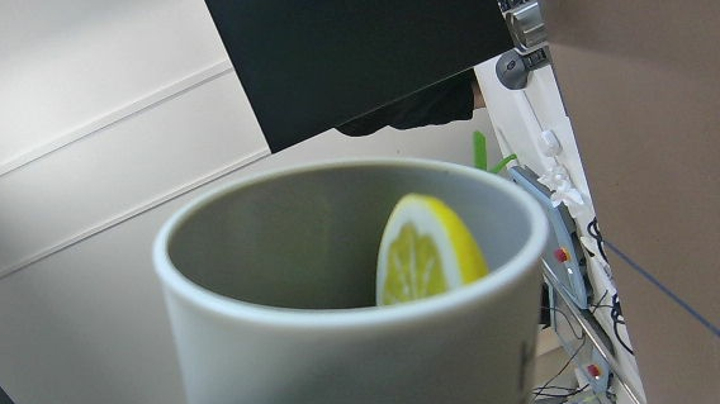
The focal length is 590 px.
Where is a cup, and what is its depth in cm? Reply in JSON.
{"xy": [323, 394], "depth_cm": 9.1}
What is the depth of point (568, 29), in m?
0.619
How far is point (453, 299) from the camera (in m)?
0.094
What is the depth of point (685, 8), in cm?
42.6
